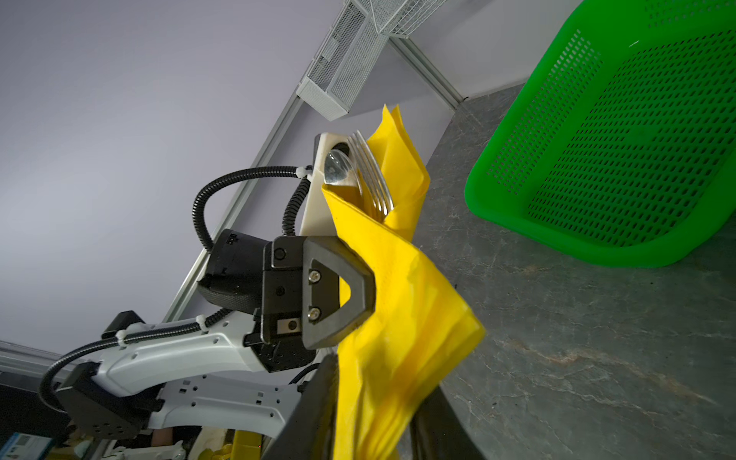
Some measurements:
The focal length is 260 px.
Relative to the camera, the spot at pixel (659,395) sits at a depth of 22.9 cm.
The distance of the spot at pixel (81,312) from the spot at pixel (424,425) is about 80.6 cm.
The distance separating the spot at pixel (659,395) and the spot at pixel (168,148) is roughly 83.1 cm.
